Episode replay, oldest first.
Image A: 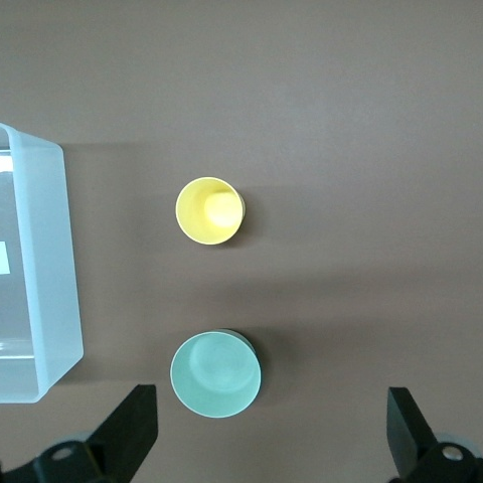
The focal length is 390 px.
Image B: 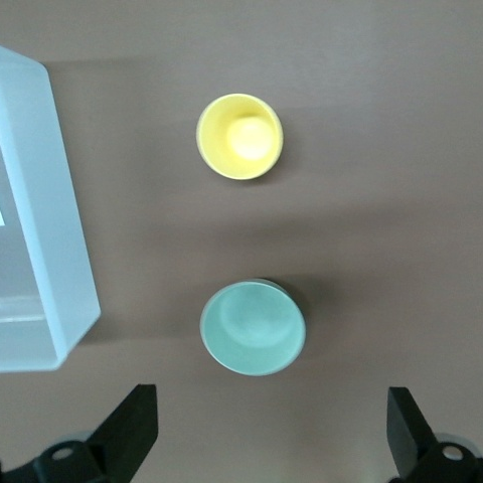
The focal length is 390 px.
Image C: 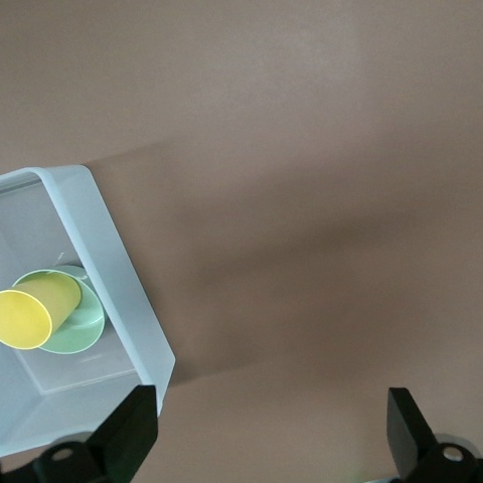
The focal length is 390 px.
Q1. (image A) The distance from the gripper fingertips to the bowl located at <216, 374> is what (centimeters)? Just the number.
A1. 40.1

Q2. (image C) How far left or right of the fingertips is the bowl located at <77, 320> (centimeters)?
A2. left: 26.8

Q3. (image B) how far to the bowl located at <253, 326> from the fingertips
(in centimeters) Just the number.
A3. 31.9

